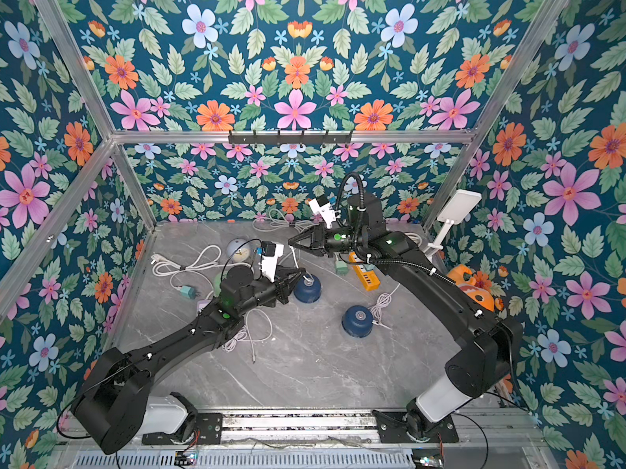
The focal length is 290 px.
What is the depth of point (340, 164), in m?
1.056
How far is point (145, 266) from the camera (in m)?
1.105
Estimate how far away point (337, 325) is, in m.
0.938
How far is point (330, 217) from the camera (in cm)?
69.1
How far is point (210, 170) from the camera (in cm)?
106.9
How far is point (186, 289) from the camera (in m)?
0.984
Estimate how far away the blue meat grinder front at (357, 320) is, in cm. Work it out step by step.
Opposite edges: (357, 304), (357, 337)
True size ≈ 9.5 cm
Apparent size = 337 − 304 = 33 px
Distance = focal length × true size / apparent size = 290 × 9.5 / 33 = 83.5 cm
